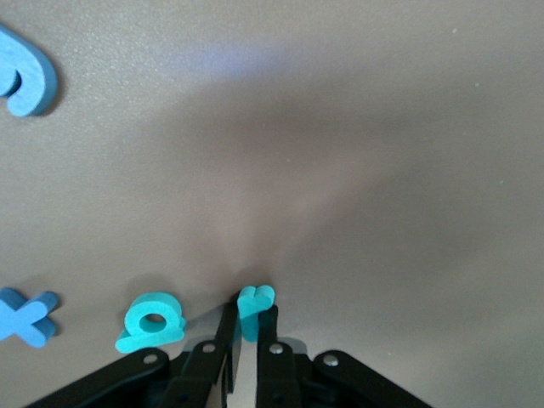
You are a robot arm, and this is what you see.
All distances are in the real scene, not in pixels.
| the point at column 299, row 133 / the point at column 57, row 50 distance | 9 cm |
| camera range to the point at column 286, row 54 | 12 cm |
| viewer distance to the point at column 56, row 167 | 13 cm |
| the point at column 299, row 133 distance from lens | 13 cm |
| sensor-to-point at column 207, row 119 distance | 13 cm |
